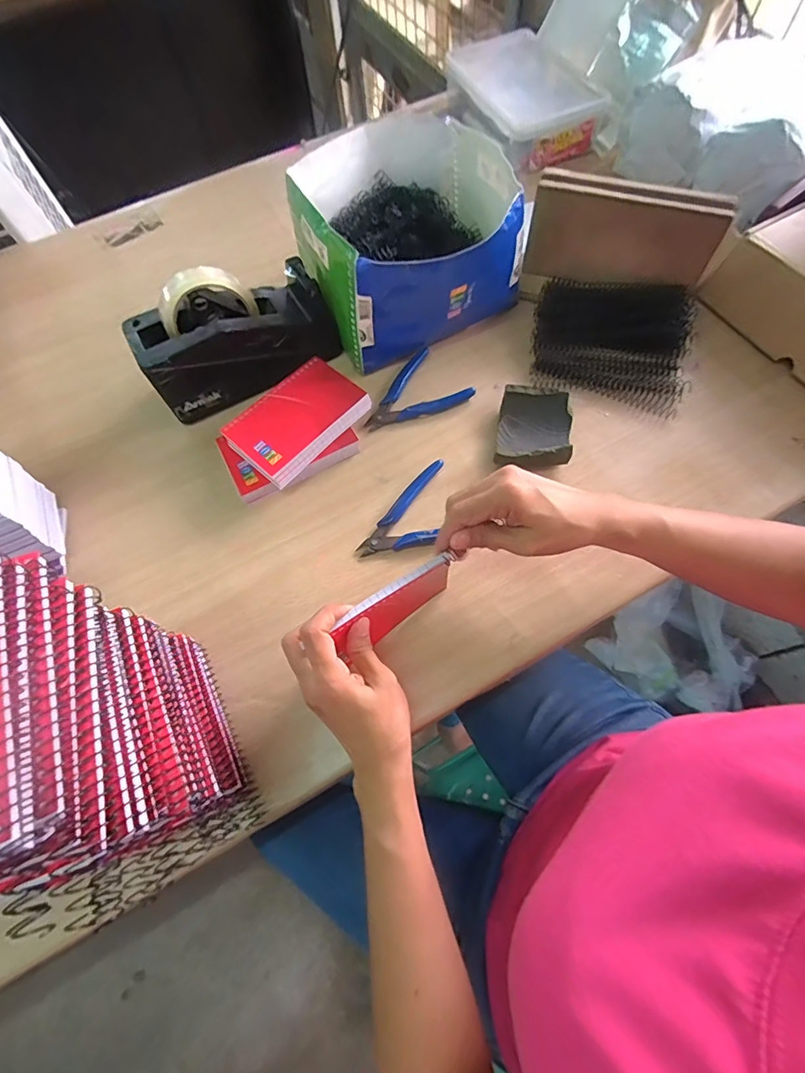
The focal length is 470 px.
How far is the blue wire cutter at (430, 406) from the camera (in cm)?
51.2
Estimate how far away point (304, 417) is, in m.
0.459
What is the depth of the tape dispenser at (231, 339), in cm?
49.7
